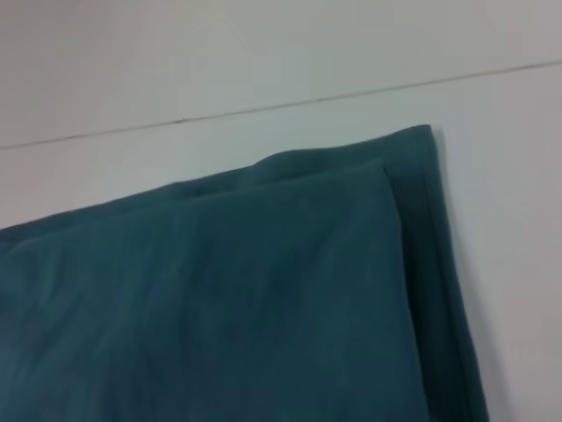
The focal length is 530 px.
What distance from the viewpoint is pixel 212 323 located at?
0.293 meters

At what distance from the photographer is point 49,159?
0.459 metres

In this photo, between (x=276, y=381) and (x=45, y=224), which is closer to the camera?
(x=276, y=381)

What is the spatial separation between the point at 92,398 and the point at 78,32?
431 millimetres

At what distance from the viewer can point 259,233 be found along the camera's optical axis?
31.7cm

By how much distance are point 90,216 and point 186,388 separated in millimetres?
167

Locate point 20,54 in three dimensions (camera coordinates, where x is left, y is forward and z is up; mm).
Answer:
(297, 601, 177)

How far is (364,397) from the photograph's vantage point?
0.246 metres

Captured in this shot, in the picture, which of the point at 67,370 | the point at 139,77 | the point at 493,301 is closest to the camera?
the point at 493,301

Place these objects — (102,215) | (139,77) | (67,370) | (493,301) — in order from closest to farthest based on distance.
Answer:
(493,301) < (67,370) < (102,215) < (139,77)

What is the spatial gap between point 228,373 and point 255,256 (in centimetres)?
6.7

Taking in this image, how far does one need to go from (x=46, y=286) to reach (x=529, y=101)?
32.8 centimetres

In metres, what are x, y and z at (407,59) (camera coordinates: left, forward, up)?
(-0.086, 0.381, 0.109)

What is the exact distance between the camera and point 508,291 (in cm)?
26.5

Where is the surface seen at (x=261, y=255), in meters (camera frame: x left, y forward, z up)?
(0.015, 0.307, -0.025)

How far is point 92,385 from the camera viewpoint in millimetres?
295

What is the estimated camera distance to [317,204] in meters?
0.316

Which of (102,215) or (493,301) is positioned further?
(102,215)

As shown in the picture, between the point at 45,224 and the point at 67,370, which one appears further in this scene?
the point at 45,224

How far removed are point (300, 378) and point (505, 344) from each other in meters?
0.098

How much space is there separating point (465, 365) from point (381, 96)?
193 mm

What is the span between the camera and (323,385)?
0.255 m

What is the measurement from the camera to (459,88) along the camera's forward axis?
0.348 meters
